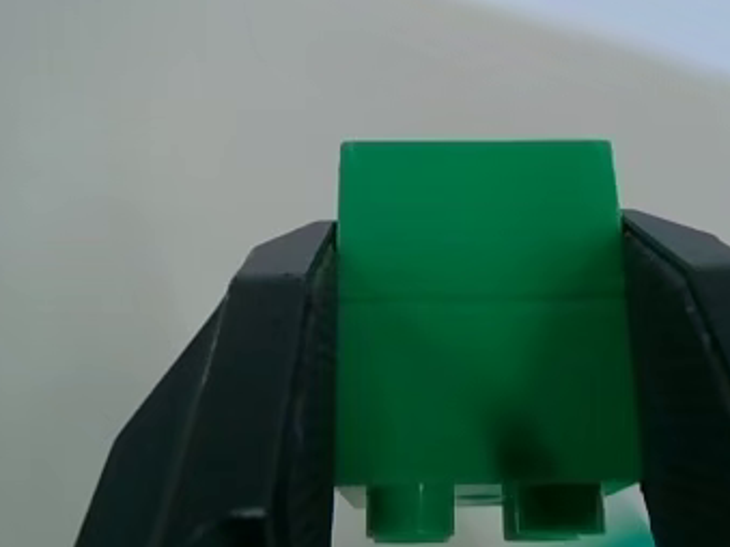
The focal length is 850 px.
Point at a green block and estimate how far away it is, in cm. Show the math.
Location: (483, 341)
Edge pixels: (487, 143), (487, 485)
Span in pixels = 485 - 143 = 342 px
Actual span ≈ 3.8 cm
Distance = focal length · actual span / span in pixels = 850 · 3.8 / 342 = 9.4 cm
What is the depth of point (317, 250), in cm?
8.5
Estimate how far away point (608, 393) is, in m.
0.088
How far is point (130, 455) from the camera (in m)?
0.063
